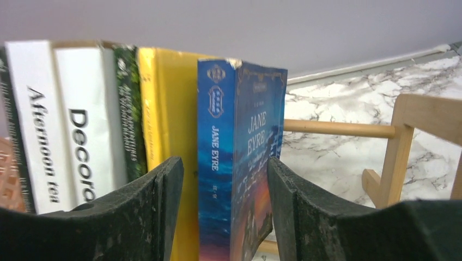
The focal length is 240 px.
If a cloth were dragged sideways across the view toward the left, which would be the final one it met, the dark green book at x=127, y=72 or the blue book at x=241, y=86?
The dark green book

If the dark green book at x=127, y=72 were nudged slightly to the right from the camera's view, would the dark green book at x=127, y=72 and the blue book at x=241, y=86 end up further apart or closer together?
Closer together

